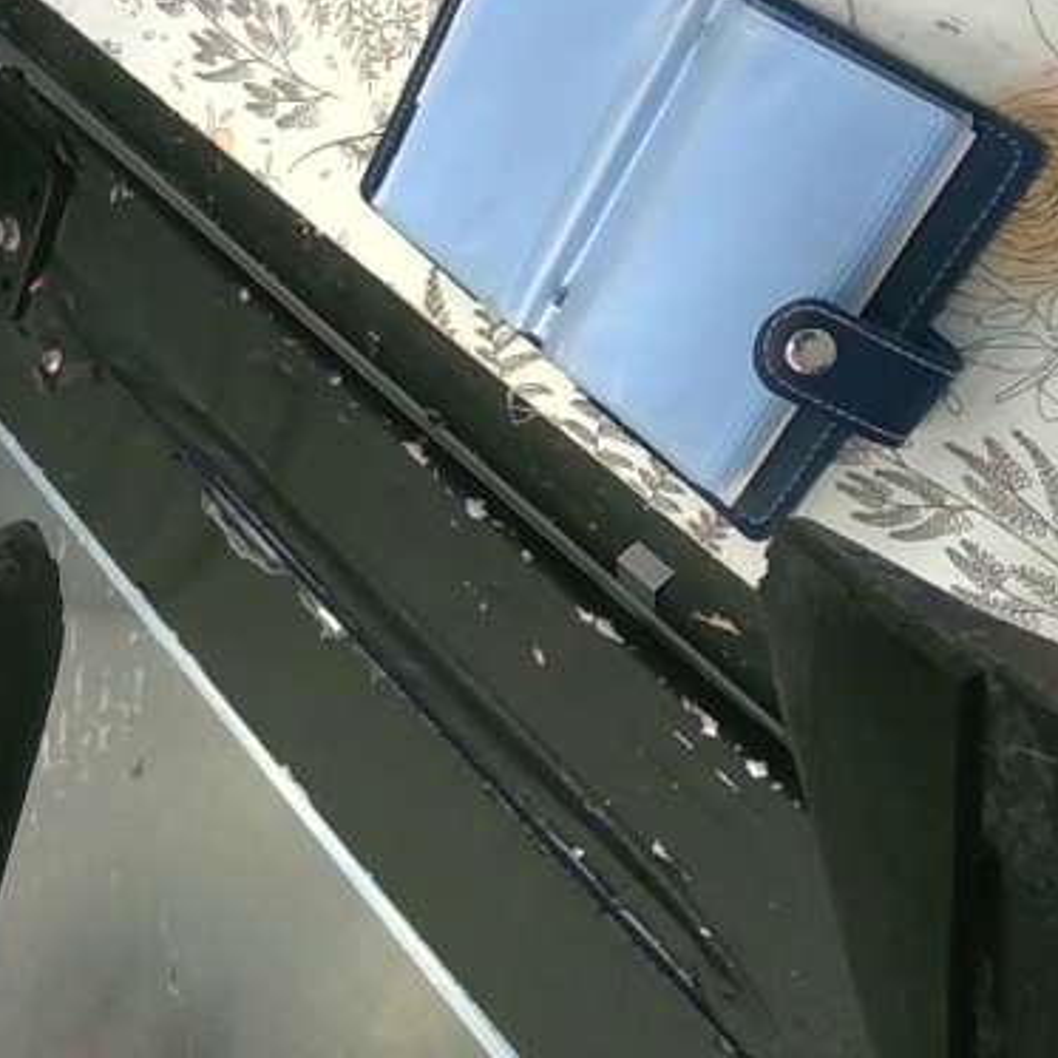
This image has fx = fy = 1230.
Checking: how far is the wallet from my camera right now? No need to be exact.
roughly 11 inches
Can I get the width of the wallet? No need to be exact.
roughly 4 inches
